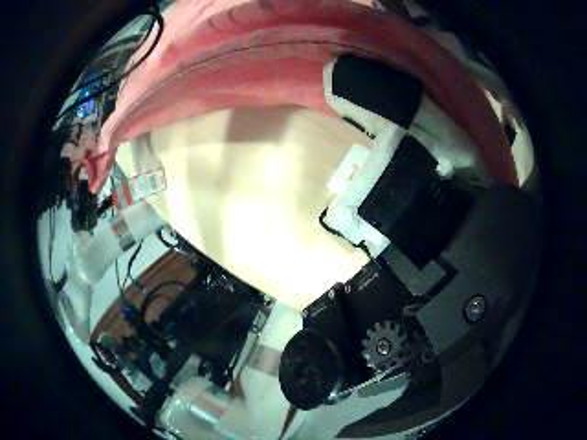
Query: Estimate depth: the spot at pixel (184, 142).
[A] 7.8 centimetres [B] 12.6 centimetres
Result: [B] 12.6 centimetres
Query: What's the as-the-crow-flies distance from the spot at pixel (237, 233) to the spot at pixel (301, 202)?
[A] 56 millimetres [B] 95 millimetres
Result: [B] 95 millimetres
